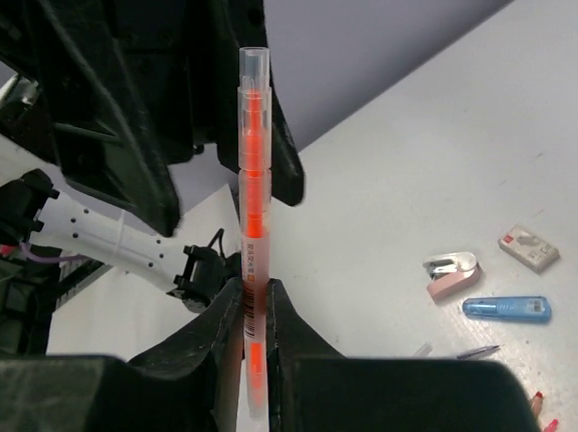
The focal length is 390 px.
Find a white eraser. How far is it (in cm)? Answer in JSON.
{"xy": [537, 254], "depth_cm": 43.8}
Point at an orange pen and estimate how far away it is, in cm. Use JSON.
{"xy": [254, 92], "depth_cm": 11.2}
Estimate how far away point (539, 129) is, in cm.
52.5
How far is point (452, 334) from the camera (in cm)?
46.2
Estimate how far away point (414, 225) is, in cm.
56.1
